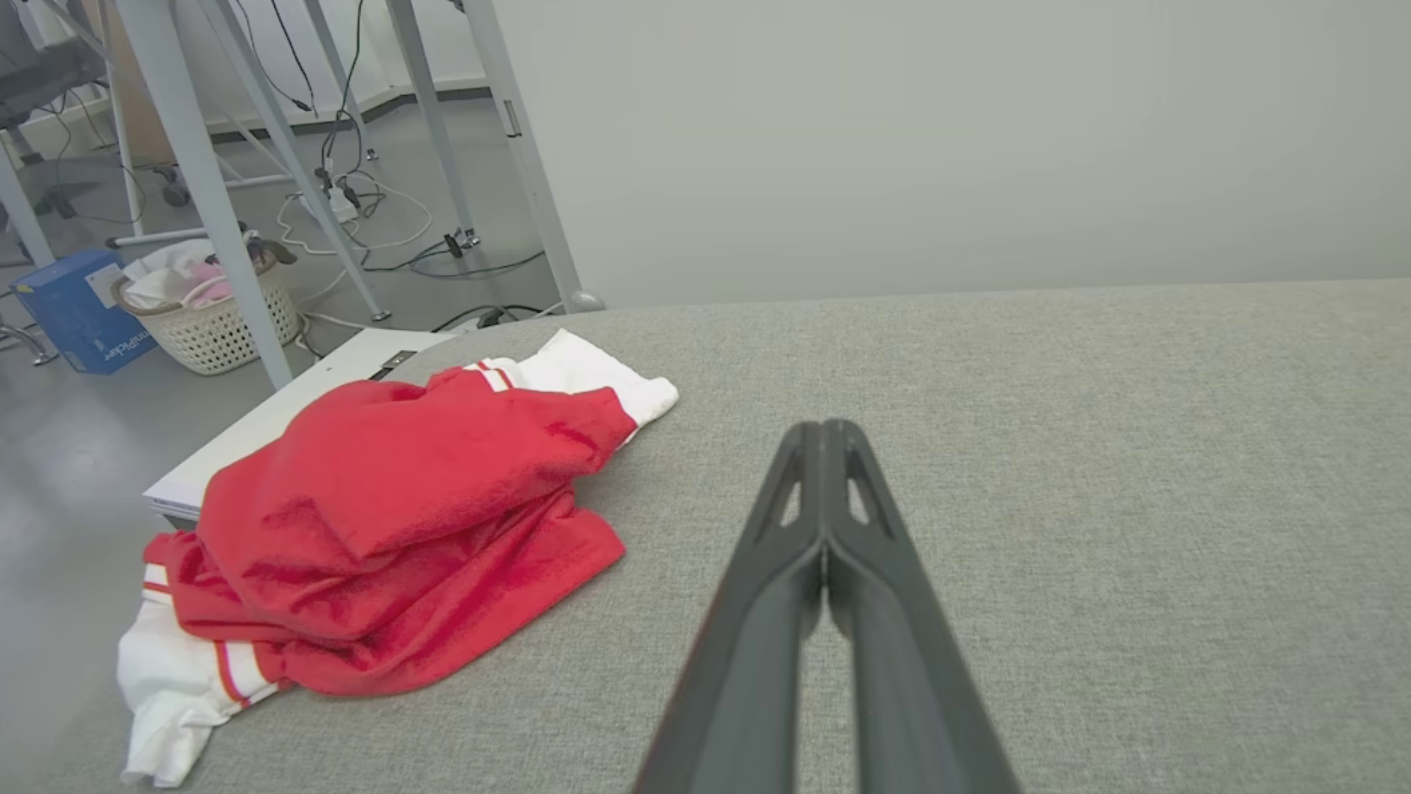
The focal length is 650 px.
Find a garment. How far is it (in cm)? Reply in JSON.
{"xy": [398, 538], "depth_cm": 23.7}
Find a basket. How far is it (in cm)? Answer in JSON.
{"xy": [202, 334], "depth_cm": 111.4}
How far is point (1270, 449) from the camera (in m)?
0.296
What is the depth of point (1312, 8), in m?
0.502
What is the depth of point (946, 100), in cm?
58.1
